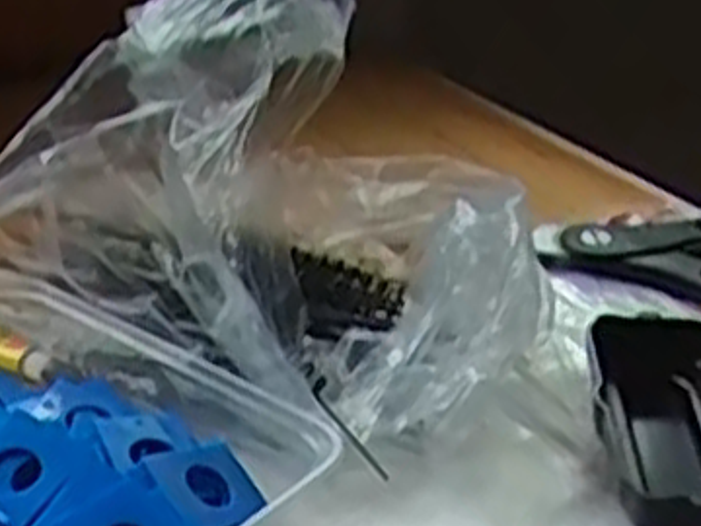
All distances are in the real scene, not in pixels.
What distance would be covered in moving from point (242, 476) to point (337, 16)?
8.62 inches

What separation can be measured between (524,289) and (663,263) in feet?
0.535

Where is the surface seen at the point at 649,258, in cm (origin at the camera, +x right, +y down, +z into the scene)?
(14.3, -0.2, 63.4)

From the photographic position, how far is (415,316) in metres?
0.483

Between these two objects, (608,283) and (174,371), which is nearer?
(174,371)

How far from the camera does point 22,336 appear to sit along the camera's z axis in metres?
0.517

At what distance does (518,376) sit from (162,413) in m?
0.135

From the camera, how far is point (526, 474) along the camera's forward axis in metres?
0.478

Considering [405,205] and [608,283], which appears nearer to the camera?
[405,205]

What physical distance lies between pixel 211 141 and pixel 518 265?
122 millimetres

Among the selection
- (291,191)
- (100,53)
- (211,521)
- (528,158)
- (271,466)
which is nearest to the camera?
(211,521)

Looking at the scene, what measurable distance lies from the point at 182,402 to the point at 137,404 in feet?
0.068

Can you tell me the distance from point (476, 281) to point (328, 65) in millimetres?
154

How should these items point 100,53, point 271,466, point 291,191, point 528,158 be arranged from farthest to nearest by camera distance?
point 528,158 → point 291,191 → point 100,53 → point 271,466

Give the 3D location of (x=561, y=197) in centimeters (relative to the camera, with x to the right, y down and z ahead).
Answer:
(11.7, -3.6, 73.3)

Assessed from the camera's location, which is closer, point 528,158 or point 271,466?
point 271,466

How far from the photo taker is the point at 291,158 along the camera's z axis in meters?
0.619

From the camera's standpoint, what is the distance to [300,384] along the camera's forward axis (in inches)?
18.36

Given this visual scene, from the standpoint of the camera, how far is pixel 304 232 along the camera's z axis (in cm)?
59.0

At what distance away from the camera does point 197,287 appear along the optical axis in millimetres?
488

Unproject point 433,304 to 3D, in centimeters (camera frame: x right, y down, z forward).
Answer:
(3.0, 1.5, 47.3)

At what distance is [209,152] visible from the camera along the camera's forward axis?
1.546ft

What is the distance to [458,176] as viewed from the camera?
0.535 m
